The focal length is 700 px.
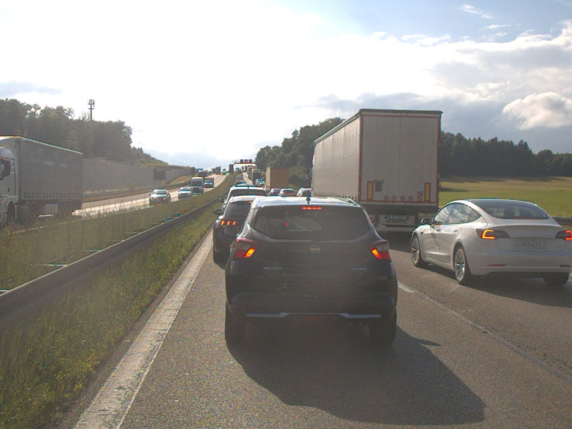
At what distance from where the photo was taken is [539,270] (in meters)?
11.6

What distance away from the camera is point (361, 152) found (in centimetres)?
2181

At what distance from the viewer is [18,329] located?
5714mm

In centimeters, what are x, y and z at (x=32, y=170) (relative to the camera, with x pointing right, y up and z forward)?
(-1281, 210, 3505)

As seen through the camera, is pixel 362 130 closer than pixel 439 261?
No

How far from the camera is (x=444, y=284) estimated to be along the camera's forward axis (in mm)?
12190

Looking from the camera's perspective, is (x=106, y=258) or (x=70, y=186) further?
(x=70, y=186)

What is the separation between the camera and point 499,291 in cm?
1142

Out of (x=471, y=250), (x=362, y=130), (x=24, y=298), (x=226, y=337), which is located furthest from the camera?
(x=362, y=130)

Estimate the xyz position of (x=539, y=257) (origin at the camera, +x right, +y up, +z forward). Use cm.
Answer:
(408, -65, 1153)

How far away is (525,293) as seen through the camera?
1133cm

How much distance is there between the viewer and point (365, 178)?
22.2 m

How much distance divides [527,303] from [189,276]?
18.8ft

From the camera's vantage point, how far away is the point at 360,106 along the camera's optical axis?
22150mm

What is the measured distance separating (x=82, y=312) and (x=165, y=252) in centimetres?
685

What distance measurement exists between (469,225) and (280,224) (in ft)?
20.8

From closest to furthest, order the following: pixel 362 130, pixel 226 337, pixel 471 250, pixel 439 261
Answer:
1. pixel 226 337
2. pixel 471 250
3. pixel 439 261
4. pixel 362 130

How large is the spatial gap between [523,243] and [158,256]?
626 centimetres

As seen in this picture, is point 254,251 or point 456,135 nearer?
point 254,251

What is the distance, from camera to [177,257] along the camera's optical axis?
15.0 meters

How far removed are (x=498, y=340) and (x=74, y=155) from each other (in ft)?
132

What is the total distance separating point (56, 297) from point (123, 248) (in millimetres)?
3862

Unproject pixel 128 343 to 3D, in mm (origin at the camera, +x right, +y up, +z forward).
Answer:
(-1630, -1269, 7257)
